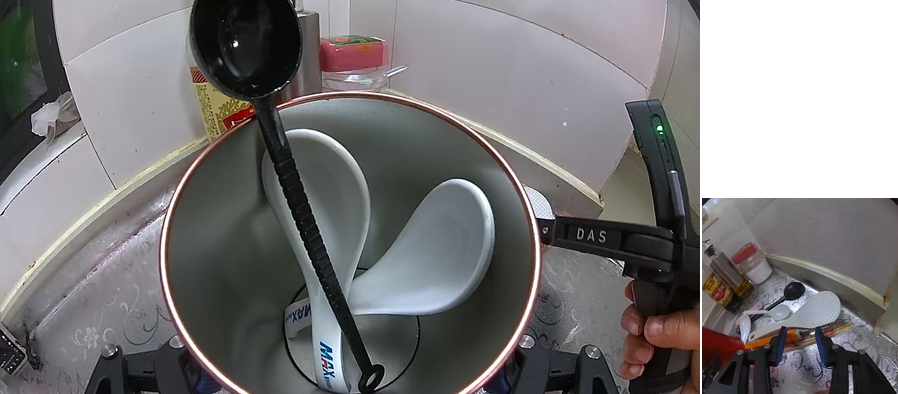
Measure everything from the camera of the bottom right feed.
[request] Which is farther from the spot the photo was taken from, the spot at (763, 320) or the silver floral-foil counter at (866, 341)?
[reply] The spot at (763, 320).
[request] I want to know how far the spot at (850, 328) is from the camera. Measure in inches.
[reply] Around 4.8 inches.
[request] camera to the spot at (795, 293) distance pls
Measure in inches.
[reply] Around 7.4 inches.
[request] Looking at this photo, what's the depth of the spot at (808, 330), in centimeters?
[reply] Around 13.5 centimeters.
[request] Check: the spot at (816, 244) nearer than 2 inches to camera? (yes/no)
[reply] No.
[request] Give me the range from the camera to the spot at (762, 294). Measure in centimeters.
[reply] Around 23.8 centimeters.
